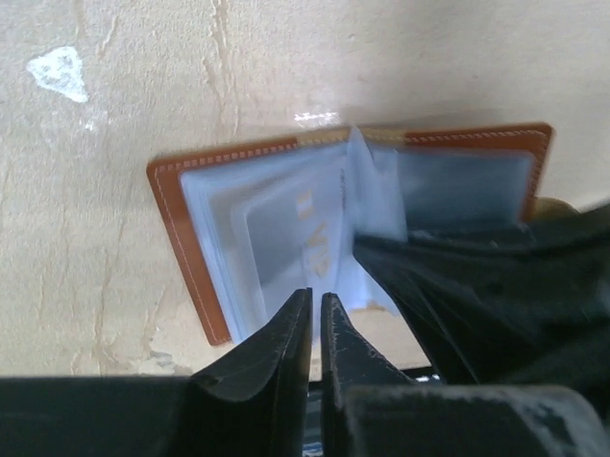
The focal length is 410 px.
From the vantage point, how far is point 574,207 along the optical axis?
208mm

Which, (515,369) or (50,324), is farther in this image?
(50,324)

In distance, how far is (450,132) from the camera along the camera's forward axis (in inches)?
6.76

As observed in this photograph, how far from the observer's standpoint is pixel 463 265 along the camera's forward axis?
0.138 meters

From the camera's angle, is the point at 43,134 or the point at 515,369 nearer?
the point at 515,369

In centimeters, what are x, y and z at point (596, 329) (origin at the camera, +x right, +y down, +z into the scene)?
(6.7, 2.3, 8.9)

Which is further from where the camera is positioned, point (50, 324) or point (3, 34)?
point (50, 324)

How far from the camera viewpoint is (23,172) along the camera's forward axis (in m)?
0.157

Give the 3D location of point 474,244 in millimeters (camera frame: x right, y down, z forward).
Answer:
(60, 6, 142)

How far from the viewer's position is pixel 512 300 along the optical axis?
0.112m

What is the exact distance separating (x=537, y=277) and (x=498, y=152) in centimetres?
8.1

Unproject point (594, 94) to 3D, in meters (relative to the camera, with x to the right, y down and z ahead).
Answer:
(0.128, -0.059, 0.172)

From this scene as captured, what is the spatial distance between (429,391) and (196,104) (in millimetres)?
141

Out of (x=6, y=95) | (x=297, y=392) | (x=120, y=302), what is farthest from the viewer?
(x=120, y=302)

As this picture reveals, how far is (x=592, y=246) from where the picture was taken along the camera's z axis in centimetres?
10.3

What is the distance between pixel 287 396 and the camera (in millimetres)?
73

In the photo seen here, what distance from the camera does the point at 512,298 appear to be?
11.2 cm

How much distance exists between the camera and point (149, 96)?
14.8cm

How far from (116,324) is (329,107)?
0.471 feet

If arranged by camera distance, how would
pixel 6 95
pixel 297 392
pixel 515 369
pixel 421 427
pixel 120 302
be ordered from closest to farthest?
pixel 421 427 → pixel 297 392 → pixel 515 369 → pixel 6 95 → pixel 120 302

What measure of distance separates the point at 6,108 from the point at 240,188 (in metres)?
0.081

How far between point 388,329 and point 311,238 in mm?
88
